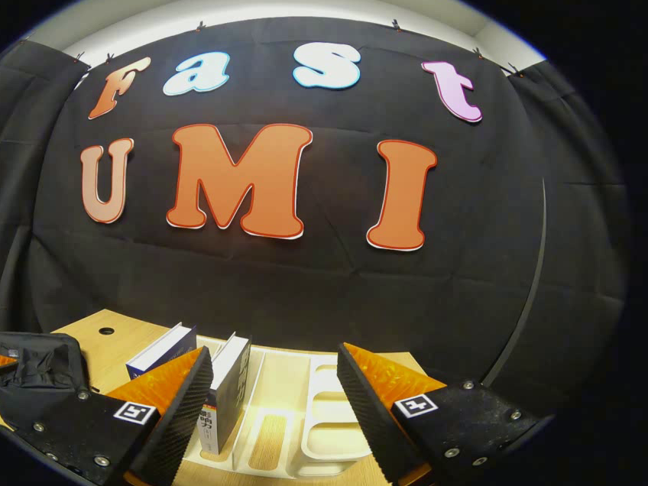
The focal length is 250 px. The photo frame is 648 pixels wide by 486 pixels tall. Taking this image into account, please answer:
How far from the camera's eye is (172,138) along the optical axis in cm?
48.4

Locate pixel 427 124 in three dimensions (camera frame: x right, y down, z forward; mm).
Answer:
(279, -329, 510)

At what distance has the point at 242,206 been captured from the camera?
529mm

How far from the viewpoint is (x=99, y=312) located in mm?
560

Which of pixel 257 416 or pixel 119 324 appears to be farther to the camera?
pixel 119 324

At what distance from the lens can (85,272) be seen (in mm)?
555

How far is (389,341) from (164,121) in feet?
3.078

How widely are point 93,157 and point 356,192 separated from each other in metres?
0.815

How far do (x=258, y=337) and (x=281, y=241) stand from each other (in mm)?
327

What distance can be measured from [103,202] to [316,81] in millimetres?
734

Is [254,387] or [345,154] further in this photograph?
[345,154]

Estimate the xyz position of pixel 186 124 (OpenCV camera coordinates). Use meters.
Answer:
(-0.324, -0.351, 0.480)

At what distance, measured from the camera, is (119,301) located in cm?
58.7

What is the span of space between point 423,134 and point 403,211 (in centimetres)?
22.5

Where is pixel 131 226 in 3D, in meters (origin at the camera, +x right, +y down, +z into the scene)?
(-0.536, -0.059, 0.535)

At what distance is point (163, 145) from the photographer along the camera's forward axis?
0.488 m

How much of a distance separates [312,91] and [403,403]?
631 mm

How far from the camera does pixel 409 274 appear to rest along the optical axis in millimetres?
591

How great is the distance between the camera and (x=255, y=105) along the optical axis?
18.97 inches

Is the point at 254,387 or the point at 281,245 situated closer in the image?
the point at 254,387

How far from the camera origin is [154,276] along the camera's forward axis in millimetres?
574
